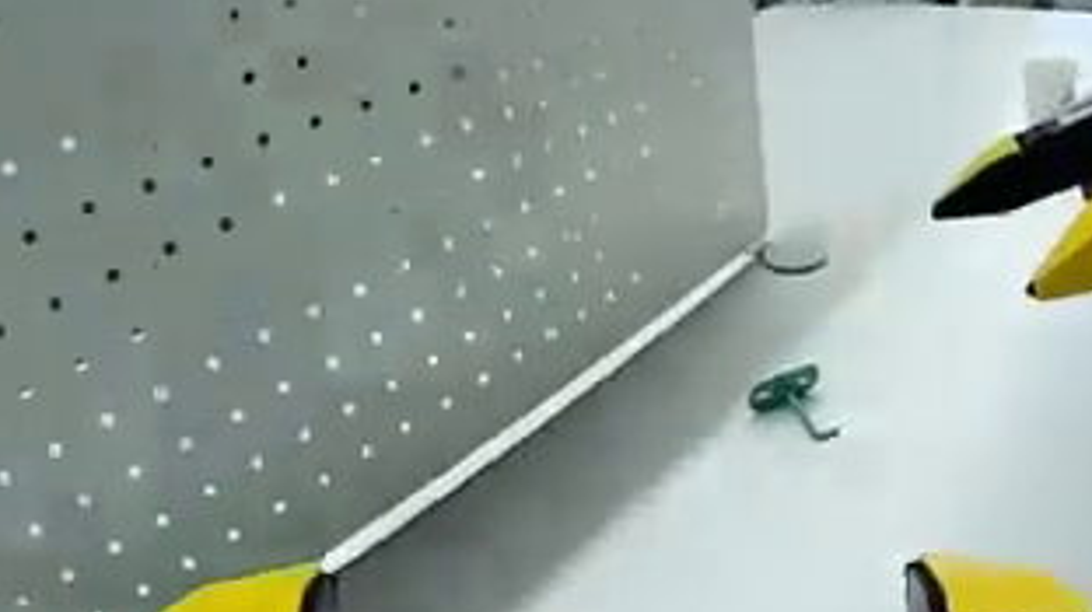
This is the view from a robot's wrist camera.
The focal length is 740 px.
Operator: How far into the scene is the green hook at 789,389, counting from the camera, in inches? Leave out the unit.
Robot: 15.6
